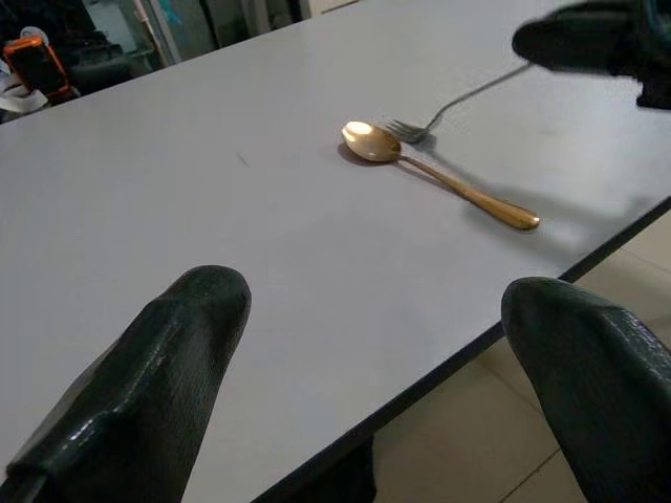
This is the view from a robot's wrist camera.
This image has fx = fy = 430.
**Question:** State how much farther from the camera the point at (x=304, y=35) is than the point at (x=416, y=305).
(A) 566 millimetres
(B) 196 millimetres
(C) 397 millimetres
(D) 279 millimetres
**Answer:** A

**Question:** camera to the point at (x=323, y=26) distance pls
(A) 1537 millimetres
(B) 5675 millimetres
(C) 2954 millimetres
(D) 800 millimetres
**Answer:** D

**Question:** From the point at (x=323, y=26), how far is the point at (x=66, y=51)?
(A) 792 millimetres
(B) 506 millimetres
(C) 324 millimetres
(D) 207 millimetres
**Answer:** B

